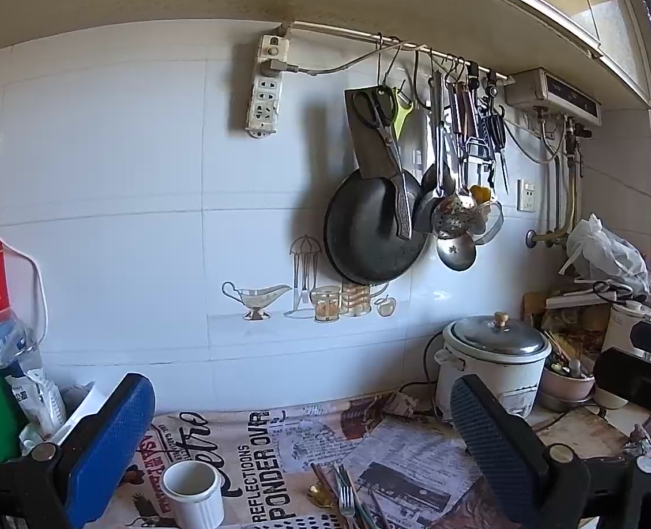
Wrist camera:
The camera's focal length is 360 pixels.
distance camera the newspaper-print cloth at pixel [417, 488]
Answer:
0.523 metres
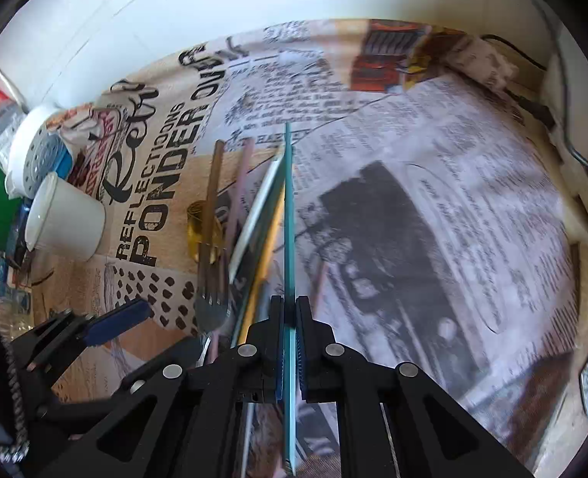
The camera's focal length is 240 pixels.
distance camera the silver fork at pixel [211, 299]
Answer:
0.139 metres
